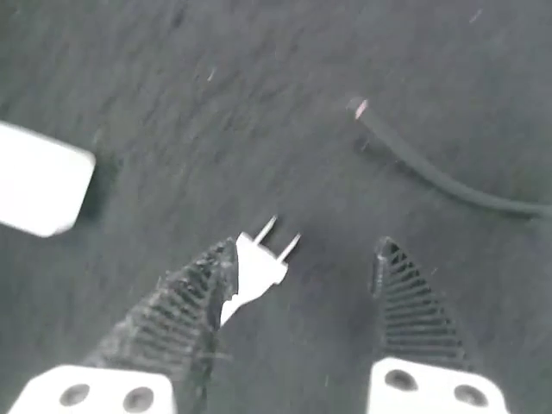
### From the camera, how far is pixel (400, 231)?
17.6 centimetres.

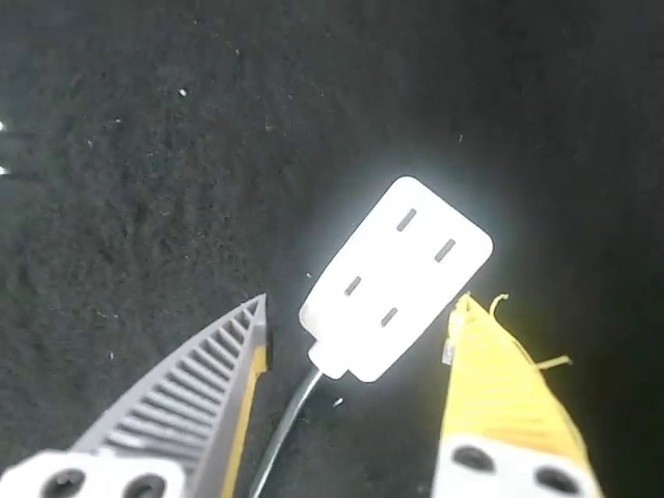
### From the camera, how far is pixel (334, 311)?
13.5 centimetres.

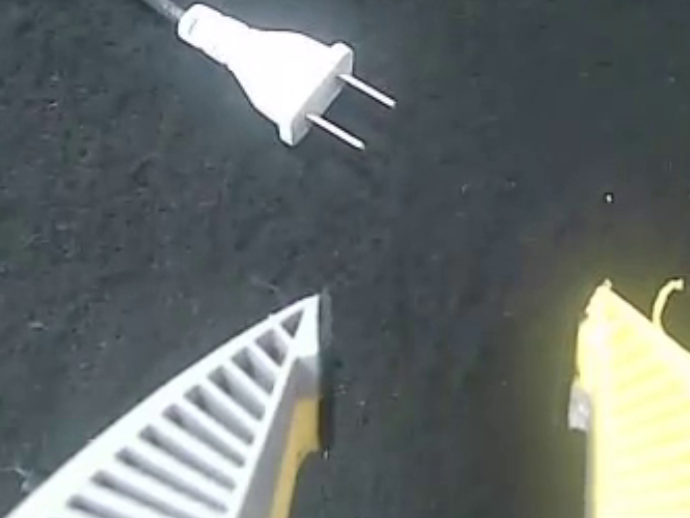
### From the camera, how far is pixel (313, 475)?
19.3 centimetres.

